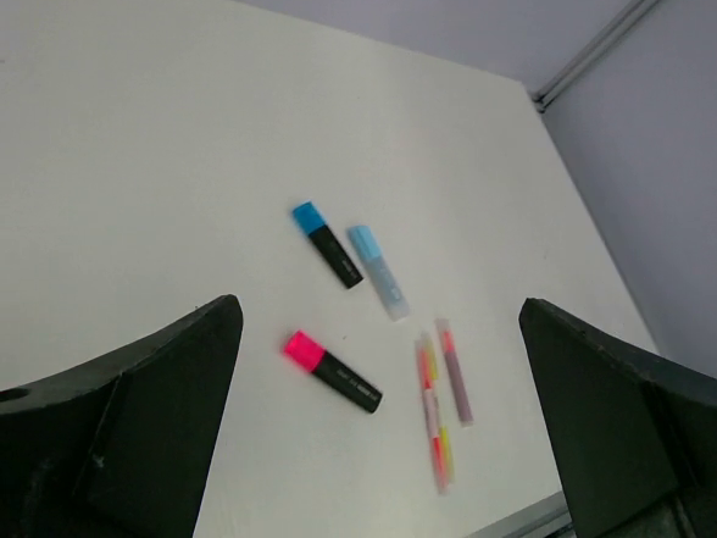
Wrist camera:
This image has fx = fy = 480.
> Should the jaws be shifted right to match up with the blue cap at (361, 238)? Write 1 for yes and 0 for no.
0
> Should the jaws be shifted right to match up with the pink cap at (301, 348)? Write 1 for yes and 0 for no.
0
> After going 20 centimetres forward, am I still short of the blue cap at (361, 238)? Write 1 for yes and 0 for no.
1
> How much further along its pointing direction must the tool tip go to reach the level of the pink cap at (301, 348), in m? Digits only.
0.134
